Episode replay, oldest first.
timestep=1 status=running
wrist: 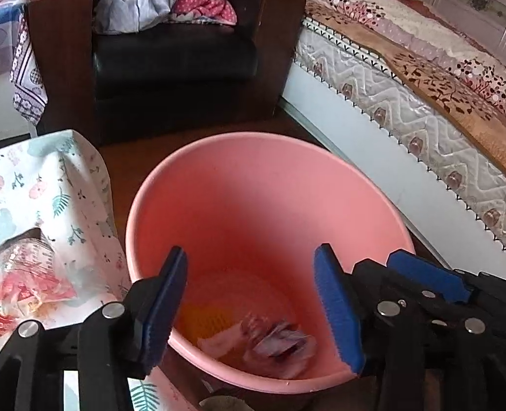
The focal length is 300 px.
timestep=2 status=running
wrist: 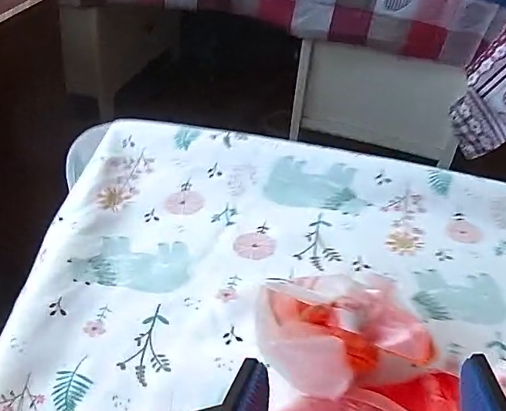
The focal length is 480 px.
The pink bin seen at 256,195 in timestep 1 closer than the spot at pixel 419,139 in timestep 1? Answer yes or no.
Yes.

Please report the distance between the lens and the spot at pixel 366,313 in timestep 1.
7.8 centimeters.

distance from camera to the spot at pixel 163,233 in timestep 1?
23.7 centimeters.

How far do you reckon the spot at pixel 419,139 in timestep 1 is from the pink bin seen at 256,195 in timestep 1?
67.5 centimeters.

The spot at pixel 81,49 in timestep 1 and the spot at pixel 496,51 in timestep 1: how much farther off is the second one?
120.6 centimeters.

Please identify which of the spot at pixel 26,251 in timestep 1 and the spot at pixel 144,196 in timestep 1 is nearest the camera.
The spot at pixel 26,251 in timestep 1.

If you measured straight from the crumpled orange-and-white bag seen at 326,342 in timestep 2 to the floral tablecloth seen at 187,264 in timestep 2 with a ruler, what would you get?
10.3 centimeters.

